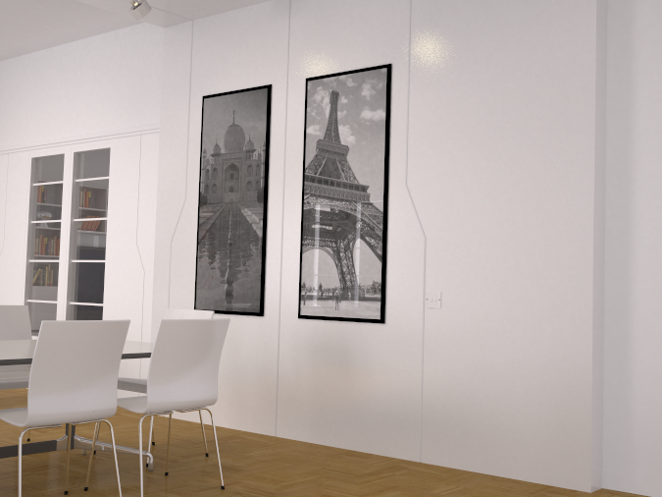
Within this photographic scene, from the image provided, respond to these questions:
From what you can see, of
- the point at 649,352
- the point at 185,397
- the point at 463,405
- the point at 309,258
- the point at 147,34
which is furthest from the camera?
the point at 147,34

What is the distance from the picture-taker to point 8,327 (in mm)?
5926

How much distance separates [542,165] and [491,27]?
3.20ft

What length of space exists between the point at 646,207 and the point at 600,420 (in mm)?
1253

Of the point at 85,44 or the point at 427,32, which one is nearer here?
the point at 427,32

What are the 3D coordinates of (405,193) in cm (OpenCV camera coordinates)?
(50, -37, 583)

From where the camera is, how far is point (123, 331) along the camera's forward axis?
4.22 metres

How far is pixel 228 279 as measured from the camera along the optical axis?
686 cm

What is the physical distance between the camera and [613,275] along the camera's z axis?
504 cm

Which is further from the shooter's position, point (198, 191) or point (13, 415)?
point (198, 191)

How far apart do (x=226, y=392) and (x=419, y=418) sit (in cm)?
182

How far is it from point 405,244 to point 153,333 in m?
2.70

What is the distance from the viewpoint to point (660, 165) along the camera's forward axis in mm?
4896

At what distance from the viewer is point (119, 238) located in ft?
26.6

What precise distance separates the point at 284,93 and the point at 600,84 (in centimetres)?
248

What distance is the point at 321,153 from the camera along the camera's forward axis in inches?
248

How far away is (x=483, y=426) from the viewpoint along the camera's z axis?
17.6 feet

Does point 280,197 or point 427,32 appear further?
point 280,197

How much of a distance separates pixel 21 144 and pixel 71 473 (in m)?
5.15

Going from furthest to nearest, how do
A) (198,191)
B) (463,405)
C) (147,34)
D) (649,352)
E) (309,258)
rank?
(147,34) > (198,191) > (309,258) > (463,405) > (649,352)

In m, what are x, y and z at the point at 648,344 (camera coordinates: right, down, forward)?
(1.79, 0.54, 4.89)

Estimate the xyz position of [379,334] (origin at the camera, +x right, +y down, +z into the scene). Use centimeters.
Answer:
(33, 58, 590)

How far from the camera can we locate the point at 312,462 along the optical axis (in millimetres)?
5559
